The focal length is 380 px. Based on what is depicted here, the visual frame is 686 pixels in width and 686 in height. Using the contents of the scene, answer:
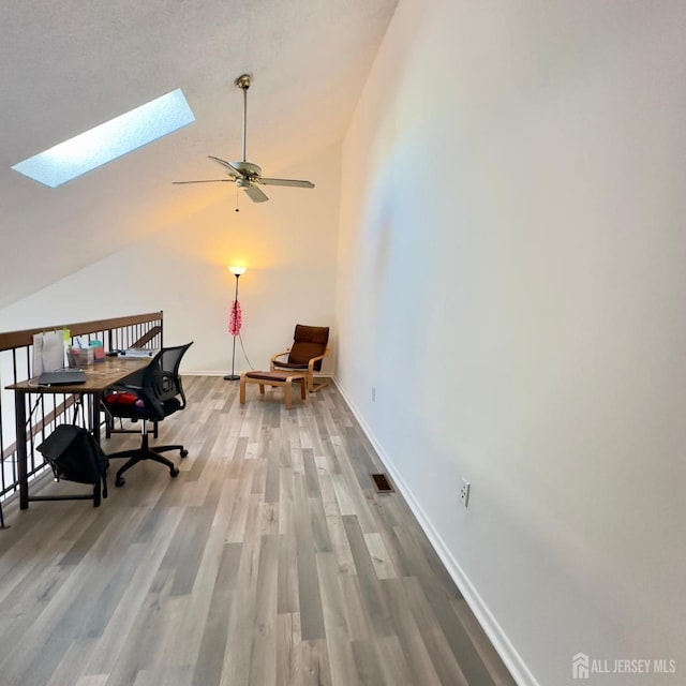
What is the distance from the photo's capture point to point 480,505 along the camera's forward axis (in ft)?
5.41

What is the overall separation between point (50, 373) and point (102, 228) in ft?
9.37

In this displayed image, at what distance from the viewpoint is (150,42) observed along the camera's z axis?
2.19 m

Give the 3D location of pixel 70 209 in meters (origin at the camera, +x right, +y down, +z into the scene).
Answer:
(-2.60, -1.27, 3.64)

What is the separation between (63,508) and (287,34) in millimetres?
3515

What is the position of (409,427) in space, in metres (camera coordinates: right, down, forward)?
(0.45, 0.57, 2.57)

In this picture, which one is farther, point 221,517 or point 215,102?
point 215,102

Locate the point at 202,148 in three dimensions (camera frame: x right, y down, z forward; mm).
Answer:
(-1409, -1945, 3811)

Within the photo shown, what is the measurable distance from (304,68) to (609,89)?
3055 mm

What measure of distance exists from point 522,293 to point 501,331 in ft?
0.63

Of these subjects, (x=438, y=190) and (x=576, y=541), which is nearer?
(x=576, y=541)

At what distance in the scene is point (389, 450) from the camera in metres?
3.02

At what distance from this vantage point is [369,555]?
201 centimetres

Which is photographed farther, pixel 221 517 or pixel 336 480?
pixel 336 480

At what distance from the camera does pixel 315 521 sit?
229 centimetres

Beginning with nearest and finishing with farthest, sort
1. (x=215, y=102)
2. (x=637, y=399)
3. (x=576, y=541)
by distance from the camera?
1. (x=637, y=399)
2. (x=576, y=541)
3. (x=215, y=102)

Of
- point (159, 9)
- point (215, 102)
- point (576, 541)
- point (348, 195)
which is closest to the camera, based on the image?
point (576, 541)

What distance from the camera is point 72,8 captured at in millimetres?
1765

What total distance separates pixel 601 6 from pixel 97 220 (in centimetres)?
469

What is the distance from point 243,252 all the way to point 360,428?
3556 mm

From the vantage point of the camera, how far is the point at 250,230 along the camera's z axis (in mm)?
5973

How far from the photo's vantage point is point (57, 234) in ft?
13.0

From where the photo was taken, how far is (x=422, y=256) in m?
2.43
